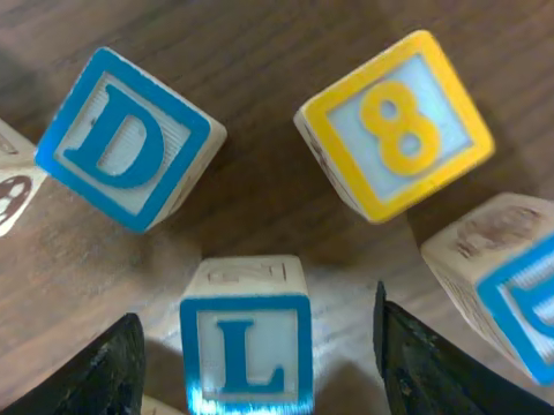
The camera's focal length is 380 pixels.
Q: Along the viewing direction, how far away is point x=380, y=176?
[1] 8.1cm
[2] 4.1cm
A: [1]
Q: From the camera, how far is point x=149, y=289?
[1] 3.9cm
[2] 11.6cm
[3] 6.7cm
A: [2]
Q: Distance, point x=380, y=176 to point x=149, y=289?
[1] 7.8cm
[2] 16.8cm
A: [1]
Q: I'd like the distance from the camera to point x=332, y=247.
[1] 5.7cm
[2] 11.6cm
A: [2]
Q: Please tell me the depth of point x=124, y=243 as seen from the camera.
[1] 11.4cm
[2] 19.0cm
A: [1]
